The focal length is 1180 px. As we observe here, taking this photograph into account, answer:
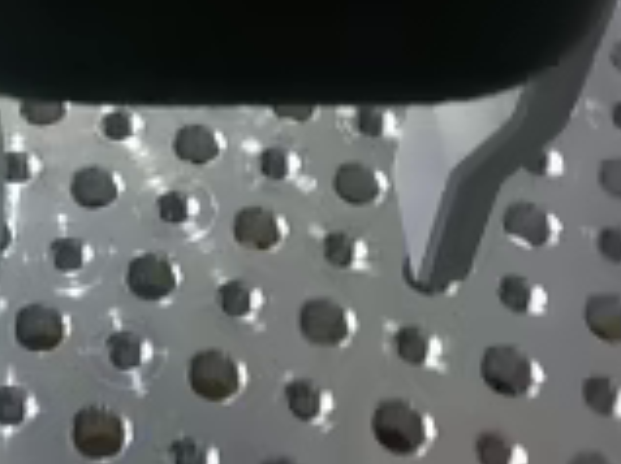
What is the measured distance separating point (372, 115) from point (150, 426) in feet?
0.23

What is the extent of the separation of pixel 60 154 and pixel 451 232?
0.08m

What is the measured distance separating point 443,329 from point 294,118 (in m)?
0.05

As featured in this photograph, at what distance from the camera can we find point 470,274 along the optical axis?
0.20 m

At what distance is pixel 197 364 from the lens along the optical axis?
0.18 metres

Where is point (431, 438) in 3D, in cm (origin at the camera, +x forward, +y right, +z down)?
(18.1, 1.7, 3.0)

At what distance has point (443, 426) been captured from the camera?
18.2cm

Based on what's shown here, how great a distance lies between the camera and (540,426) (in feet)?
0.61

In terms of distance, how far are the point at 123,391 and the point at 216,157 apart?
0.05 meters

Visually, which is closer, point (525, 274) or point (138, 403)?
point (138, 403)

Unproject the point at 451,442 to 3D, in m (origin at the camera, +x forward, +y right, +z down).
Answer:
(0.181, 0.020, 0.031)

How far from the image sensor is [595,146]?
0.21 metres

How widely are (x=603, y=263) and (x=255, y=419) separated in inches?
2.51

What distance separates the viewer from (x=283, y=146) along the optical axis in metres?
0.21

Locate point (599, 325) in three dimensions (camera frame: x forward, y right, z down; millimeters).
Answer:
(198, 45, 15)

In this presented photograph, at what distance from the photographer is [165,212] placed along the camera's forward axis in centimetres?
19.7

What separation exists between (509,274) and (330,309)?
30mm

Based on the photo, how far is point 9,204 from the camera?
0.631ft

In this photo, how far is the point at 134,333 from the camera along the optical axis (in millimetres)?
183
